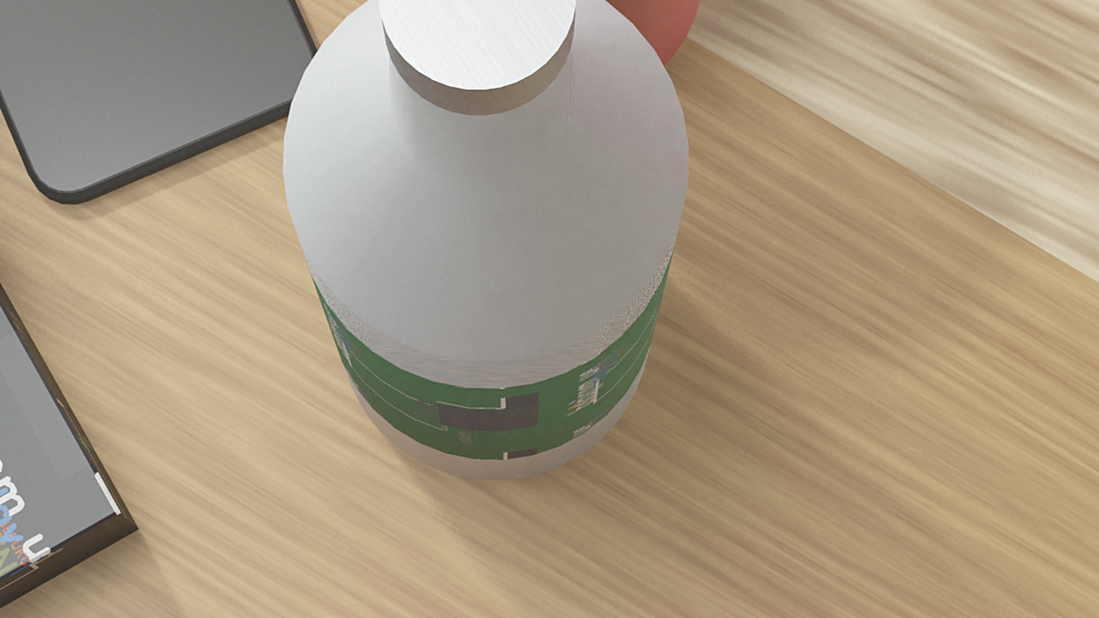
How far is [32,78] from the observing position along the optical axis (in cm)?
78.3

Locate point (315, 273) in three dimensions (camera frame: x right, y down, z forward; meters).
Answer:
(-0.044, -0.007, 0.604)

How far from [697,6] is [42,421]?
18.9 centimetres

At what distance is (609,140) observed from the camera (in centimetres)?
56.3

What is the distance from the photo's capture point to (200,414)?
778mm

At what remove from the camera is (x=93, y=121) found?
0.78 meters

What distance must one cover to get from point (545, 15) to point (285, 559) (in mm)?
312

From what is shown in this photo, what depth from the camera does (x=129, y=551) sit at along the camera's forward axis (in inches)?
30.39

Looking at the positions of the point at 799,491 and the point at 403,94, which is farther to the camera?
the point at 799,491

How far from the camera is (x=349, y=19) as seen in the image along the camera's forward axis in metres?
0.60

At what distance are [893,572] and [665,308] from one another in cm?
8.5

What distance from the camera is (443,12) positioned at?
0.48 metres

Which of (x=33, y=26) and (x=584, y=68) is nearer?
(x=584, y=68)

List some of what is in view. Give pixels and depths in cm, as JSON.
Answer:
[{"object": "bottle", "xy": [488, 221], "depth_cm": 55.5}]

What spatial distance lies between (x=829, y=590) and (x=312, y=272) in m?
0.20

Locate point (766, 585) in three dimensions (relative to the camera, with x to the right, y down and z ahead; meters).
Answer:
(0.052, 0.067, 0.772)

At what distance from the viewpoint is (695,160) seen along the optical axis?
0.79 m
